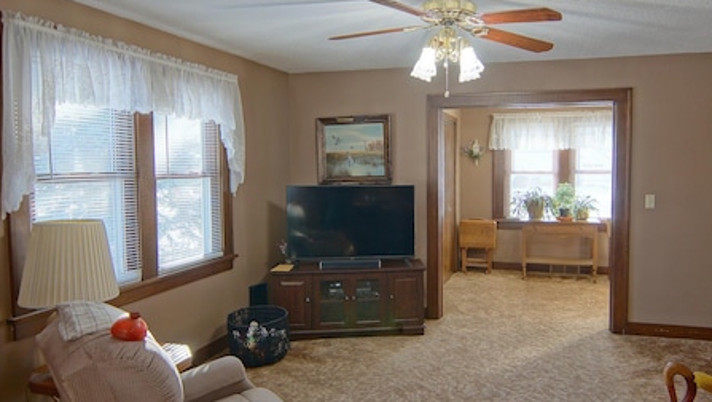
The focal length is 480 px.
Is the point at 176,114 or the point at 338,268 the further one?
the point at 338,268

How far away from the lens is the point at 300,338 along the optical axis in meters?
4.22

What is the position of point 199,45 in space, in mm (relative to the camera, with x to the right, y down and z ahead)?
(-1167, -1189, 3788)

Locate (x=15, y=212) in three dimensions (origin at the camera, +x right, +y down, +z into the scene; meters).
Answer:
(-1.66, 0.05, 2.60)

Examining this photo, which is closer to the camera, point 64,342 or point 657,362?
point 64,342

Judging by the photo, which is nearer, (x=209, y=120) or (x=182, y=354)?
(x=182, y=354)

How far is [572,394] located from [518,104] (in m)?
2.46

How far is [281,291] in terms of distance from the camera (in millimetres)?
4221

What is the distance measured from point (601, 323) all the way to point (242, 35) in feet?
13.0

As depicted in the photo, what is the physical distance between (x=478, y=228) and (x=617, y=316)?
2.48 metres

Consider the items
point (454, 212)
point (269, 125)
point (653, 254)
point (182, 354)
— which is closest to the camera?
point (182, 354)

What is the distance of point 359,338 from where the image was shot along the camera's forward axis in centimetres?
419

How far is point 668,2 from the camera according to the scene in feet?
8.12

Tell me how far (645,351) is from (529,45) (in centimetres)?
267

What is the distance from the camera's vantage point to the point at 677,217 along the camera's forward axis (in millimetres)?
3791

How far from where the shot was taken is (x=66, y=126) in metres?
2.88

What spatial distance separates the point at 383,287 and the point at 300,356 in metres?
0.88

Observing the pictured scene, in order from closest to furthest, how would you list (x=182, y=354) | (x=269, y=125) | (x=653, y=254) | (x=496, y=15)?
1. (x=496, y=15)
2. (x=182, y=354)
3. (x=653, y=254)
4. (x=269, y=125)

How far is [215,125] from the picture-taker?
3.98m

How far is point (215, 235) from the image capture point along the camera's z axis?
4081mm

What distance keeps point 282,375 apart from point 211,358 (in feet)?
2.49

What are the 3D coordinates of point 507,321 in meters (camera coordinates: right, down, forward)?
(1.45, 1.14, 4.47)

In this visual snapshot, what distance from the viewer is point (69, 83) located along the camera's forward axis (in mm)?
2757
